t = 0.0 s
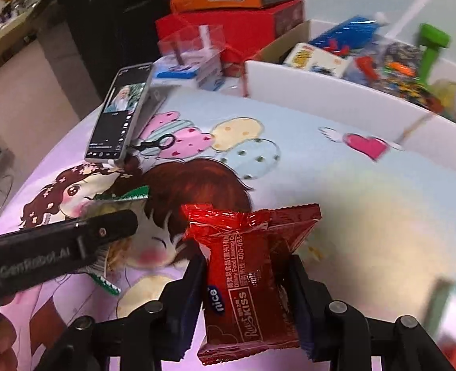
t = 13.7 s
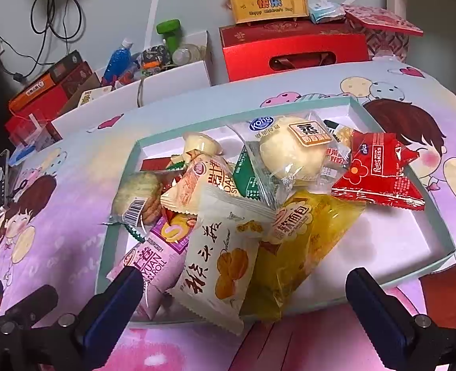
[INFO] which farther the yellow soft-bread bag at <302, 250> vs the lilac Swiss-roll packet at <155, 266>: the lilac Swiss-roll packet
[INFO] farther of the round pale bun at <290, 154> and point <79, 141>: point <79, 141>
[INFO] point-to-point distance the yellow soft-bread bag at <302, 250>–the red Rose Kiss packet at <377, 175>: 0.08 m
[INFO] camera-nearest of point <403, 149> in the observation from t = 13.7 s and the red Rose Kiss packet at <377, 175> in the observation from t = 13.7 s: the red Rose Kiss packet at <377, 175> in the observation from t = 13.7 s
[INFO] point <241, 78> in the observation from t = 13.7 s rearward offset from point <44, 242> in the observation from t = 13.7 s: 0.21 m
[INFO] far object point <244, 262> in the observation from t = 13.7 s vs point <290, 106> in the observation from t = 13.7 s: point <290, 106> in the observation from t = 13.7 s
